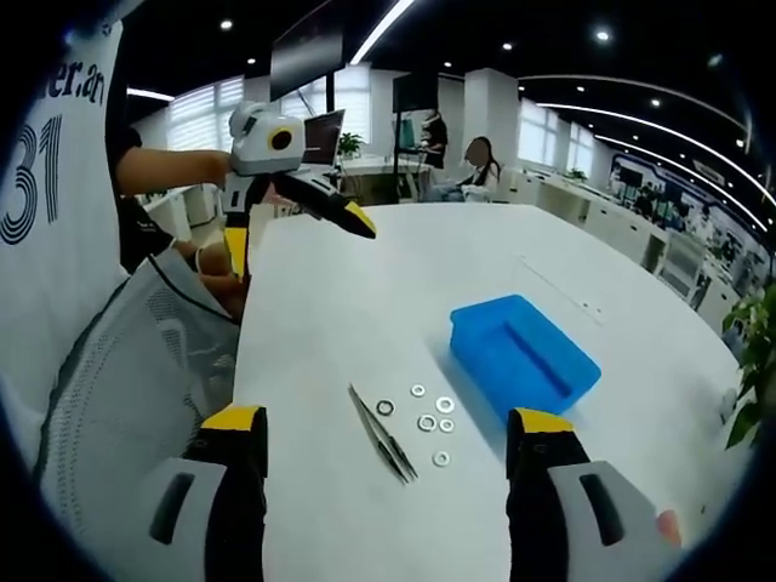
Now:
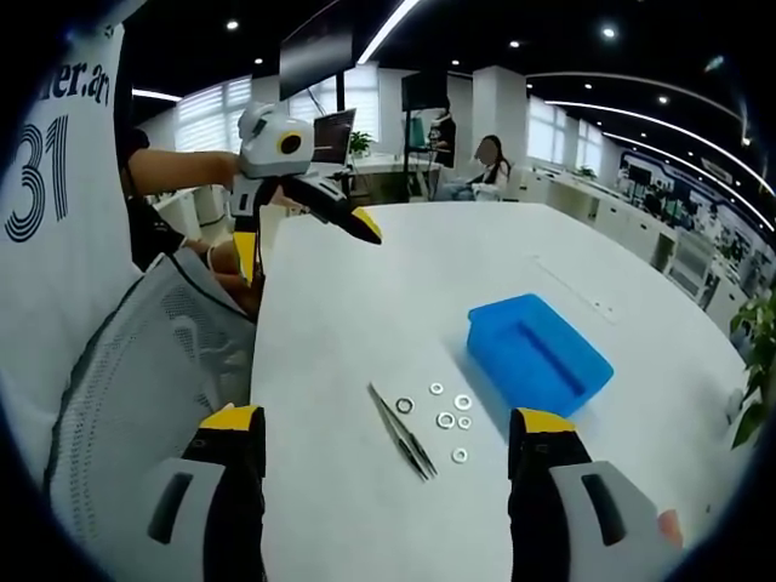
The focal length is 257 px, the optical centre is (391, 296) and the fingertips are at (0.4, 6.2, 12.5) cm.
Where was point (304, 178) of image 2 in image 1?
[296, 175]
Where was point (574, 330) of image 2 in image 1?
[560, 331]
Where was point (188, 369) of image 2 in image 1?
[175, 370]
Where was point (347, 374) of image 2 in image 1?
[330, 375]
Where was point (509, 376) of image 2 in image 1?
[494, 378]
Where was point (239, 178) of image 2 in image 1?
[231, 176]
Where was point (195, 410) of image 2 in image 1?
[183, 411]
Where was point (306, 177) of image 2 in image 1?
[298, 174]
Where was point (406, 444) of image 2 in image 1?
[386, 447]
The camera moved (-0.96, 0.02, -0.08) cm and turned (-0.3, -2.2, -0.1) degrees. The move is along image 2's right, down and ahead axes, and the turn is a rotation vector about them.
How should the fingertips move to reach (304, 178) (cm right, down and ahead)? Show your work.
Match in image 1: (296, 175)
Lens distortion: too large to triangulate
Depth by eye: about 25.9 cm
Right of the camera: about -9.8 cm
Down from the camera: about -13.5 cm
From the fingertips = (right, down, depth) - fingertips = (-9.8, -13.5, 25.9) - (0.4, 6.2, 12.5) = (-10.2, -19.7, 13.4) cm
Would the fingertips close on that exact spot? no
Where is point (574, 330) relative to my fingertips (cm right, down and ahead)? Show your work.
Match in image 1: (560, 331)
Lens distortion: too large to triangulate
Depth by eye: about 25.8 cm
Right of the camera: about 22.8 cm
Down from the camera: about 4.2 cm
From the fingertips = (right, down, depth) - fingertips = (22.8, 4.2, 25.8) - (0.4, 6.2, 12.5) = (22.4, -2.0, 13.3) cm
Would the fingertips close on that exact spot? no
